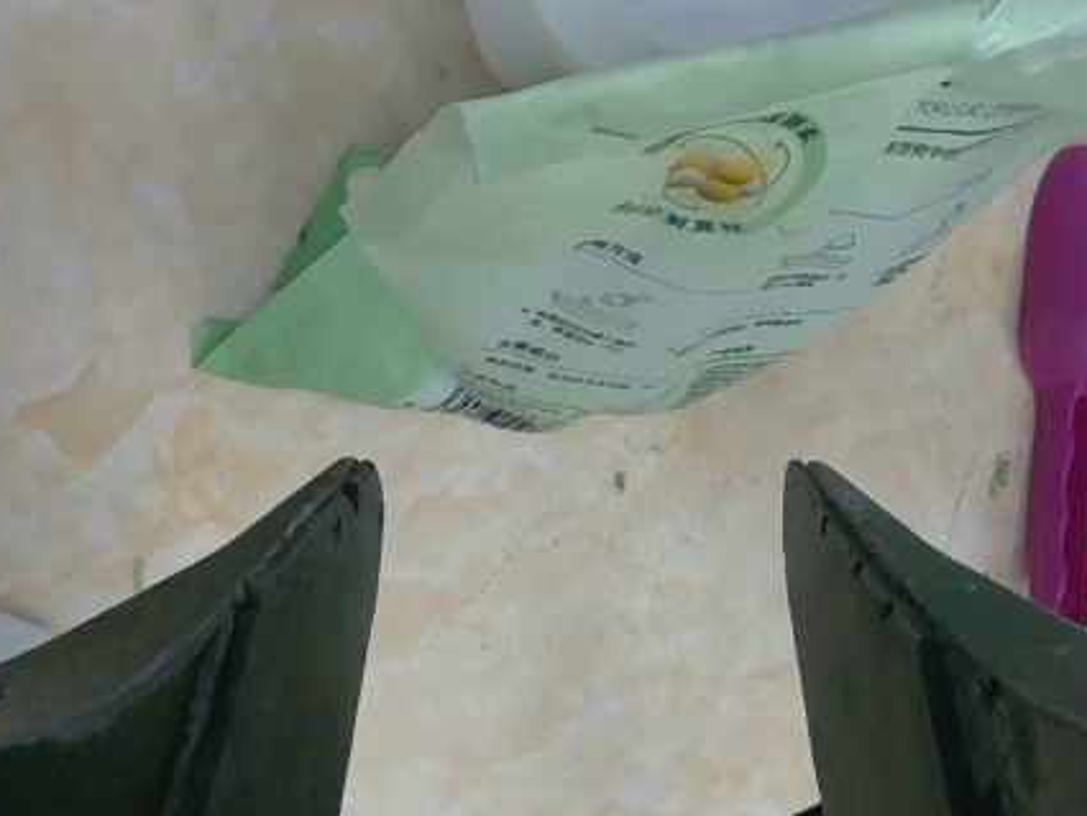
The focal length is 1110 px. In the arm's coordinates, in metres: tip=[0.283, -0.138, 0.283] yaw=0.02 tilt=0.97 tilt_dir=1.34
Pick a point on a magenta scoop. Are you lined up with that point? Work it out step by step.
Magenta scoop: at (1085, 285)
Going straight down, the gripper lands at: (327, 436)
Offset right in the picture ≈ 0.335 m
Offset up in the picture ≈ 0.069 m
Picture right, in the arm's axes = (cos(yaw), sin(yaw)) = (cos(0.02), sin(0.02)) = (1.000, 0.020)
Picture up, in the arm's axes = (-sin(yaw), cos(yaw)) = (-0.020, 1.000)
Move = offset right × picture right + offset up × picture up = 0.335 × (1.000, 0.020) + 0.069 × (-0.020, 1.000) = (0.334, 0.076) m
Goal = tip + move = (0.283, -0.138) + (0.334, 0.076) = (0.617, -0.062) m
Distance to move = √(0.334² + 0.076²) = 0.343 m
Lined up (within 0.02 m)? 0.343 ≥ 0.02, so no
